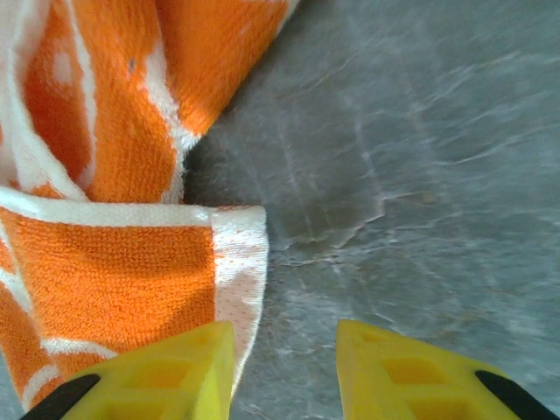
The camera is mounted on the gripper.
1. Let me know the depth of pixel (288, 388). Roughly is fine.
0.12 m
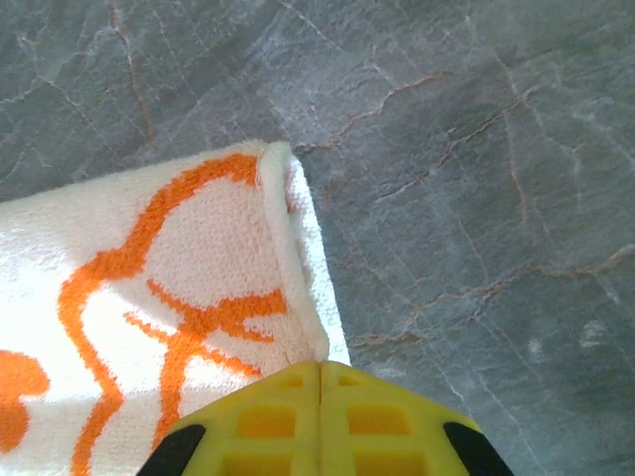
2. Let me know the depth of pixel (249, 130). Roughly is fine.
0.10 m
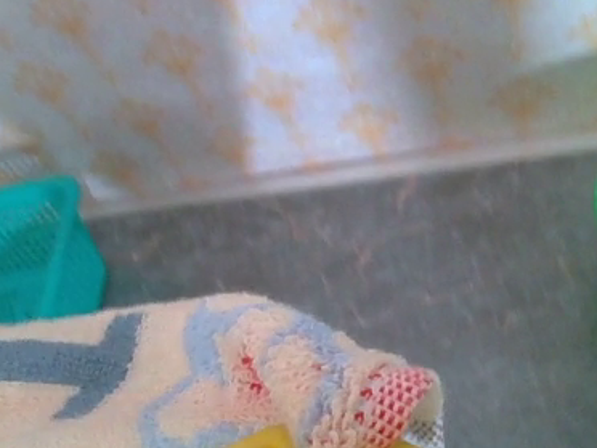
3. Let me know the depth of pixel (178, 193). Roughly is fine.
0.69 m
